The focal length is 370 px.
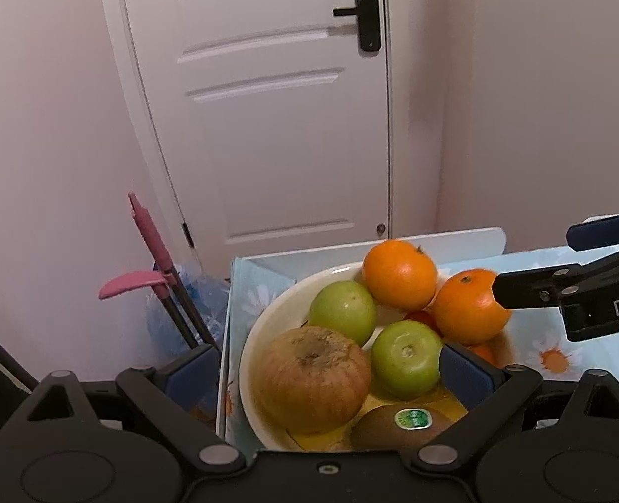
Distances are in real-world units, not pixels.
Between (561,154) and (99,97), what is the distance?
1119 mm

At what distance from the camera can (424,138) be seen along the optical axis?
1.177 m

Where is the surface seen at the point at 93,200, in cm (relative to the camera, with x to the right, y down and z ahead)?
(-55.3, -13.3, 83.2)

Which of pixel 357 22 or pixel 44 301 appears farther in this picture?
pixel 357 22

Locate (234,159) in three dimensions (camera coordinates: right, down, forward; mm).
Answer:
(-249, -304, 1183)

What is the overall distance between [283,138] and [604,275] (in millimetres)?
1124

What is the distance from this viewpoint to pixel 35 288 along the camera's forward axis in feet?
1.880

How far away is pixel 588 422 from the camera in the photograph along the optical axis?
56 mm

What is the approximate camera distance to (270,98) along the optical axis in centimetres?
106.8

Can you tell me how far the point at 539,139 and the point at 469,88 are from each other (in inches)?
13.96

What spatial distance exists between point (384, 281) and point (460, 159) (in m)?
0.954

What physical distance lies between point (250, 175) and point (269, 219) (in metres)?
0.189

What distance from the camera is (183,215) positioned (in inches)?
51.11

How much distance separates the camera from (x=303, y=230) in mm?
1388

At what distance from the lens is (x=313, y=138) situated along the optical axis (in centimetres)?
115.7

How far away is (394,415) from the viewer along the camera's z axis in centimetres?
20.1

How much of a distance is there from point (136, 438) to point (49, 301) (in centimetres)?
74.0

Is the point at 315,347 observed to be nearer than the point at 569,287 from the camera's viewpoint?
No

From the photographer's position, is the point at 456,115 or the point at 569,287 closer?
the point at 569,287

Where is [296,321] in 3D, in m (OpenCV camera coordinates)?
(-0.011, 0.058, 0.305)

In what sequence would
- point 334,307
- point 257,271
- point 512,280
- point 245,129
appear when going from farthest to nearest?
1. point 245,129
2. point 257,271
3. point 334,307
4. point 512,280

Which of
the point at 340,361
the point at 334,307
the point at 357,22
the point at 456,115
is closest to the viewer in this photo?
the point at 340,361

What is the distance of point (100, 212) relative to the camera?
86.0 cm
